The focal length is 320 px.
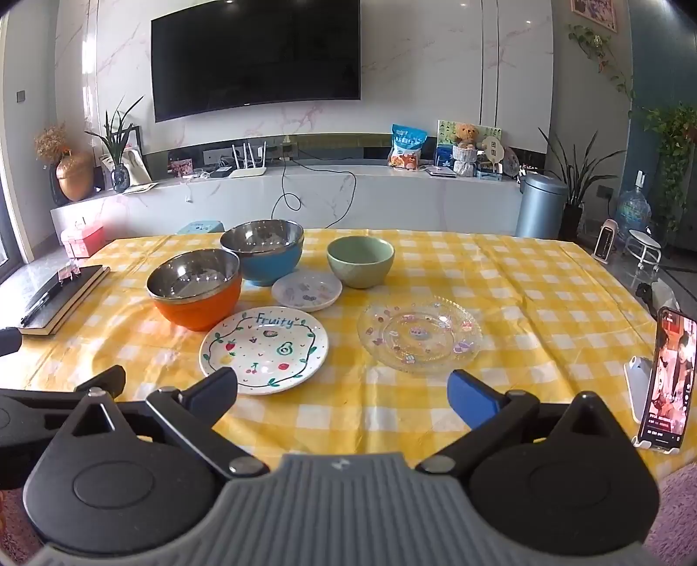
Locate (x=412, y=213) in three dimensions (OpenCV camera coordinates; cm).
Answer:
(36.5, -42.2, 166.3)

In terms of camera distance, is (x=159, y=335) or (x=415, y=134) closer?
(x=159, y=335)

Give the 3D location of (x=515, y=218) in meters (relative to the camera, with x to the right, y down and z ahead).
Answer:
(0.986, -0.427, 1.645)

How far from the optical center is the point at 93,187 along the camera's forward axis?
1.763 meters

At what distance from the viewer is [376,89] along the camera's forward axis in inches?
60.27

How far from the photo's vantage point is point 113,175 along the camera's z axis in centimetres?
160.8

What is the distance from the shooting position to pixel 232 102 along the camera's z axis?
149.4cm

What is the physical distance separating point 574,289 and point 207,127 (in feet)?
6.438

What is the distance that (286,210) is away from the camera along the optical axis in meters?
1.664

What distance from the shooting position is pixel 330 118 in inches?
64.37

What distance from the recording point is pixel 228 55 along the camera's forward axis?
133.6 cm

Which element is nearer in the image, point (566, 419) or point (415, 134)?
point (566, 419)

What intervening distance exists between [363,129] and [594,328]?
1.632 meters

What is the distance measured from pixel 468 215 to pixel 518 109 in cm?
79.1

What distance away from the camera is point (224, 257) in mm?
419

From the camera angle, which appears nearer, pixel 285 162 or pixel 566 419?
pixel 566 419

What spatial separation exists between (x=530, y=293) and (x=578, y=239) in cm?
174.8

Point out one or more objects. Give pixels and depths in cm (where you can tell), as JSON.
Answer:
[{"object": "orange bowl", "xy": [195, 288]}, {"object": "phone", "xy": [667, 379]}, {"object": "blue bowl", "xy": [262, 250]}, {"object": "clear glass plate", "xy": [419, 333]}, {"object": "green bowl", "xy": [360, 261]}, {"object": "small saucer", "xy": [307, 290], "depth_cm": 45.2}]
